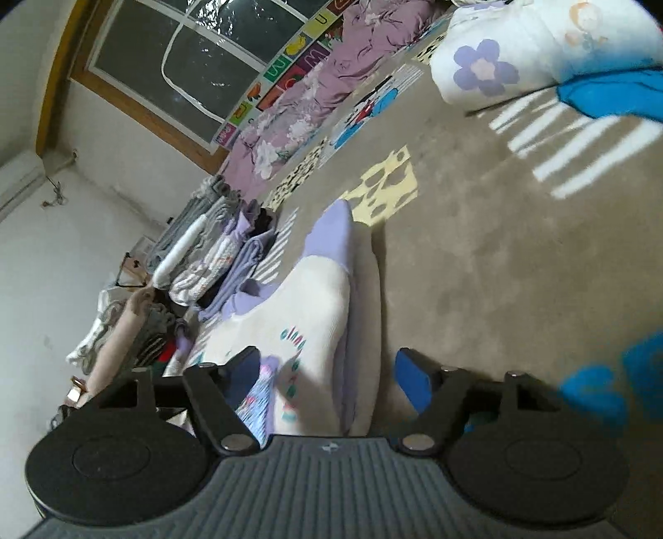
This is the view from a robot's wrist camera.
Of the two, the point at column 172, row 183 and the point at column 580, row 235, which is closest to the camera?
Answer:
the point at column 580, row 235
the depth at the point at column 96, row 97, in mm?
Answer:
1436 mm
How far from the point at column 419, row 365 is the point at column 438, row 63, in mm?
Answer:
240 mm
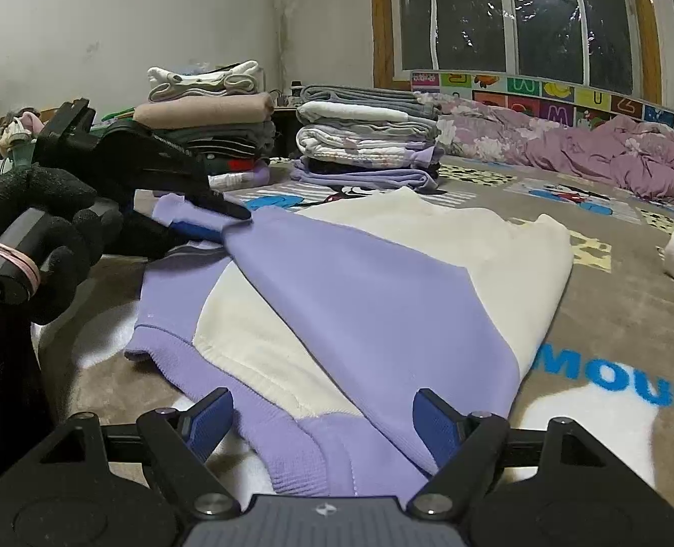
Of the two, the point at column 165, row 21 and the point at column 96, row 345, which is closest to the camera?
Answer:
the point at column 96, row 345
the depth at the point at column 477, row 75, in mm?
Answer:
1554 mm
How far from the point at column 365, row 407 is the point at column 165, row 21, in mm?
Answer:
2170 mm
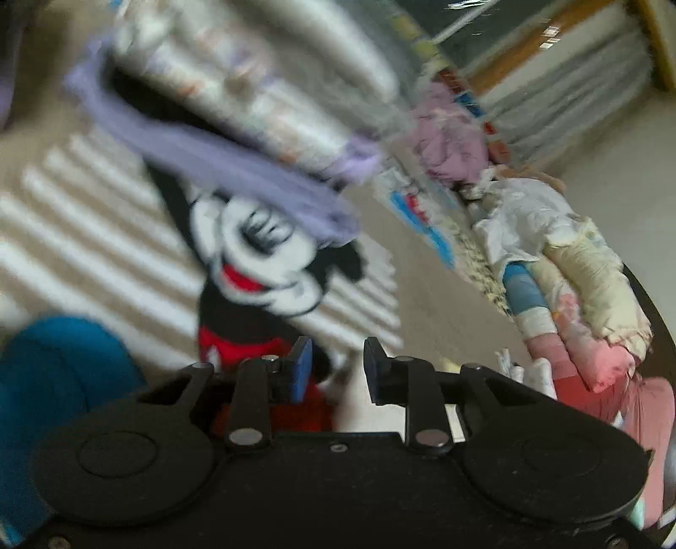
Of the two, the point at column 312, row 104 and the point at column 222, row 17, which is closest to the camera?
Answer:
the point at column 222, row 17
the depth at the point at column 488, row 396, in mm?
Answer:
73 mm
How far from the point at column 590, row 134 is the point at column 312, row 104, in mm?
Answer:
2122 mm
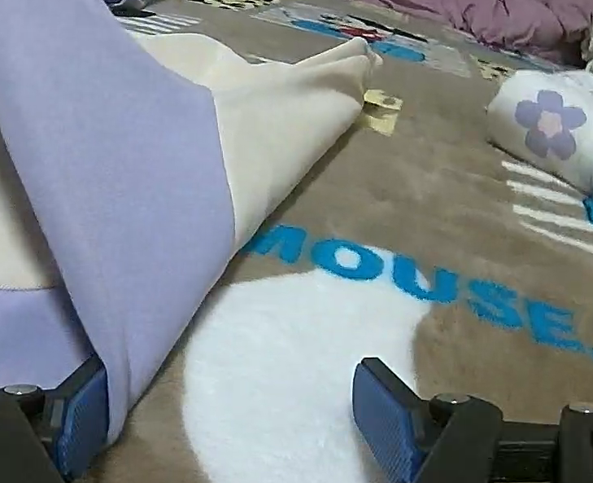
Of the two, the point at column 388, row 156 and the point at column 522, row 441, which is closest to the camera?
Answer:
the point at column 522, row 441
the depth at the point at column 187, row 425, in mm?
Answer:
145 mm
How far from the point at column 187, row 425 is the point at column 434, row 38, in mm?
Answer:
1027 mm
